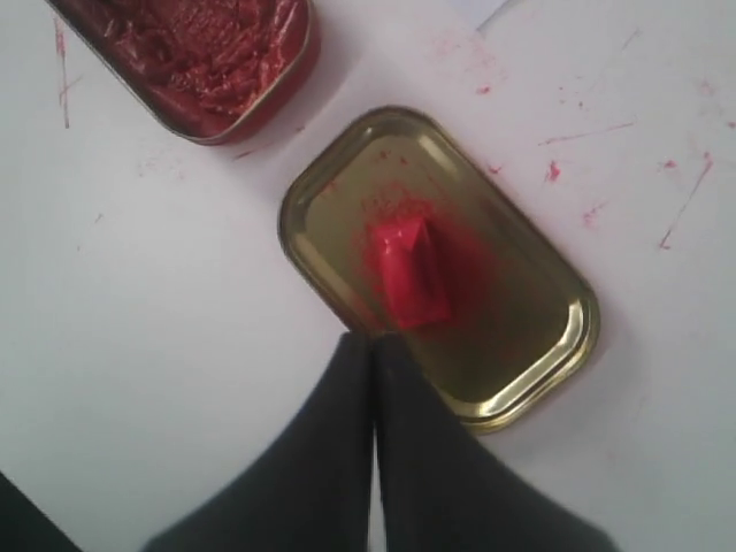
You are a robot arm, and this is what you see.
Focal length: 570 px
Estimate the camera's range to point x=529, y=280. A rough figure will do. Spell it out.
nine inches
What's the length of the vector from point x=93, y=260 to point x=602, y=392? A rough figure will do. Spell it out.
nine inches
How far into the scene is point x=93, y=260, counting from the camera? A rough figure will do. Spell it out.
eleven inches
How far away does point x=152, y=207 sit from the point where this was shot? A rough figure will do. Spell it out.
ten inches
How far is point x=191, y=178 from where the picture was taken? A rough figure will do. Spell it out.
ten inches
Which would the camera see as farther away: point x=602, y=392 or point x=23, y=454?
point x=23, y=454
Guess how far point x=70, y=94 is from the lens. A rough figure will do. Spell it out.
eleven inches
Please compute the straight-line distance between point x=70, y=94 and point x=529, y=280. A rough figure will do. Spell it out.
nine inches
